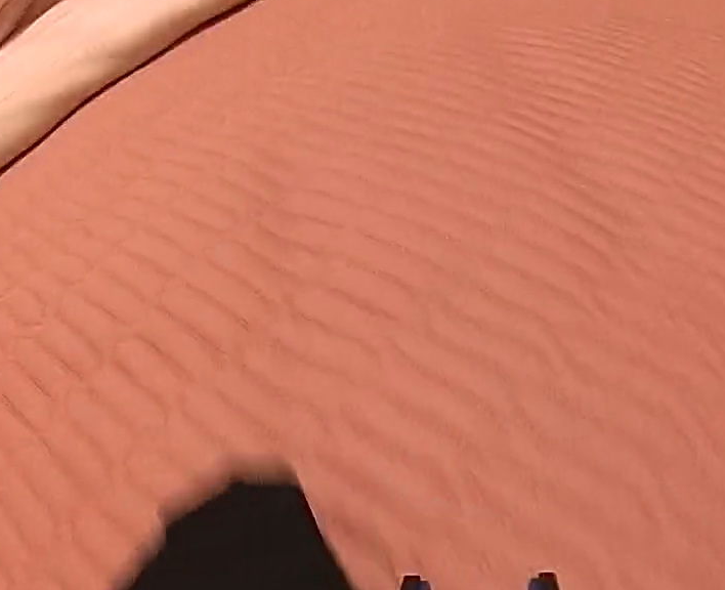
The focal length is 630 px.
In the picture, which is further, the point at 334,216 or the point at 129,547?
the point at 334,216

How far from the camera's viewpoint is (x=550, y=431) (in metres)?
0.234

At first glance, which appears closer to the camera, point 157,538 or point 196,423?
point 157,538

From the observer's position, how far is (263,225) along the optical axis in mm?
359

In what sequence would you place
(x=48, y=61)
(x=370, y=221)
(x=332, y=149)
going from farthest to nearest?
(x=48, y=61)
(x=332, y=149)
(x=370, y=221)

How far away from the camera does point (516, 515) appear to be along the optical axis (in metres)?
0.212

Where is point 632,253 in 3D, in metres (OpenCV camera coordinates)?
(0.132, -0.025, 0.294)

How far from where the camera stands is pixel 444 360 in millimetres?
268

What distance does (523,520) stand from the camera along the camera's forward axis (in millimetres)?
210

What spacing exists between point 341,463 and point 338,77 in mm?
336

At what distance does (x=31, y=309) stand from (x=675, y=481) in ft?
1.197

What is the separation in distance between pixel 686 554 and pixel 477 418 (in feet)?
0.321

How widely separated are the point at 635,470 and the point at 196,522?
17.3 centimetres

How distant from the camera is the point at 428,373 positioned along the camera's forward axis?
265mm

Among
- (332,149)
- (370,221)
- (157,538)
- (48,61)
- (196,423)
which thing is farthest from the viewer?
(48,61)

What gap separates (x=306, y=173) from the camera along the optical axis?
38.8 centimetres

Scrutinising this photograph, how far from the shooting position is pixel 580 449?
0.226 meters

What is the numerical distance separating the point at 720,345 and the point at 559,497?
4.22 inches

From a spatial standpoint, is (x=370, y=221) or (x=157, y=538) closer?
(x=157, y=538)

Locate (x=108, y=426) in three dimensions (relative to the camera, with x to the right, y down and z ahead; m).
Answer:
(-0.124, 0.056, 0.281)

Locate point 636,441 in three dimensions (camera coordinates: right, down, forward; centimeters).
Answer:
(10.6, 5.5, 22.3)

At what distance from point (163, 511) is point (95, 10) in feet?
2.082

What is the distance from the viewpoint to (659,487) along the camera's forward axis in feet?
0.681
